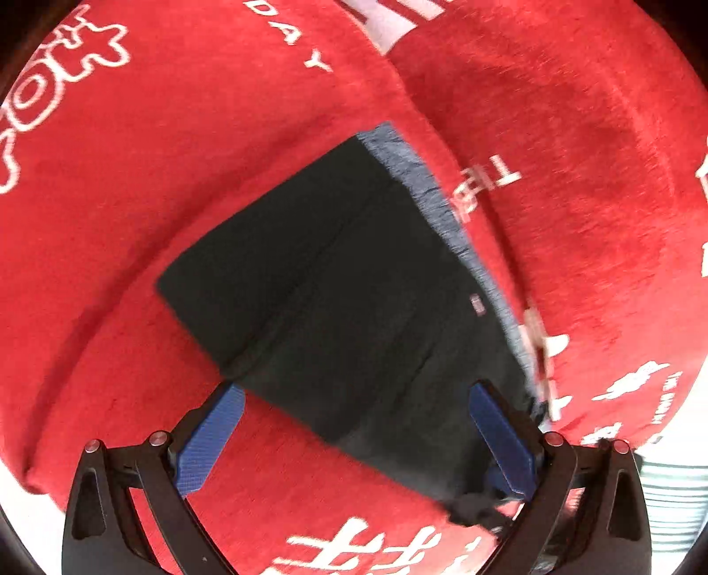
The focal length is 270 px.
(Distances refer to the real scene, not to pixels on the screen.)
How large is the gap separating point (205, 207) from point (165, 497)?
0.143 meters

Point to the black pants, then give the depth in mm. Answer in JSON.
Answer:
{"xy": [354, 301], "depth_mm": 150}

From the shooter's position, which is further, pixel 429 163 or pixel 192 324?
pixel 429 163

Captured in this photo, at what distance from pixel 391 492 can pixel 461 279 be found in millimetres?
174

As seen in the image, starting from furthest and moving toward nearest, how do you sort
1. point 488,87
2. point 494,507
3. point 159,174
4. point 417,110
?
1. point 417,110
2. point 488,87
3. point 494,507
4. point 159,174

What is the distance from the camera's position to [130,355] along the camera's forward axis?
0.333 ft

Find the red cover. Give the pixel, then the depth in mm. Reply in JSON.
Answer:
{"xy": [155, 155], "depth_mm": 105}

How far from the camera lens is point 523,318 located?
0.354 metres

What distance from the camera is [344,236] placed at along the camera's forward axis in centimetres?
15.4

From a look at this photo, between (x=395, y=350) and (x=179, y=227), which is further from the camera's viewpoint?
(x=395, y=350)

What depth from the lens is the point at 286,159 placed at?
6.57 inches

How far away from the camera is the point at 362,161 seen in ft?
0.537

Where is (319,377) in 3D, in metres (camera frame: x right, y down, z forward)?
(-0.019, 0.039, 0.136)

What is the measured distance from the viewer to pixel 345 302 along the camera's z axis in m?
0.147

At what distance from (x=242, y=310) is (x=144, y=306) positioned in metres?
0.055

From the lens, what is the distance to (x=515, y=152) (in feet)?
0.729

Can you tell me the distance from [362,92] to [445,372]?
265mm

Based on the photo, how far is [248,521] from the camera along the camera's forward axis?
0.115 metres

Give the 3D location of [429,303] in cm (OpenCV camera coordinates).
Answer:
(4.9, 0.2, 18.0)
